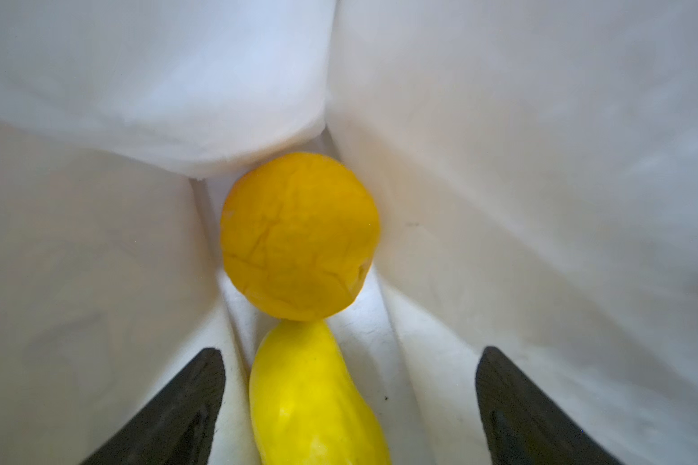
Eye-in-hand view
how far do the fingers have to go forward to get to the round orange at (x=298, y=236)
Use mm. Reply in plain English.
Roughly 34 millimeters ahead of the tips.
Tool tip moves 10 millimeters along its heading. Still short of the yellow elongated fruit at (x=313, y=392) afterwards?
yes
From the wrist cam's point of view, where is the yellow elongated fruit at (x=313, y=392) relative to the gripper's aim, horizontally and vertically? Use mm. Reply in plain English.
14 millimeters left and 43 millimeters down in the gripper's frame.
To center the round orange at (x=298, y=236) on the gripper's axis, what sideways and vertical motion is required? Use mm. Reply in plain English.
Roughly 17 millimeters left and 24 millimeters up.
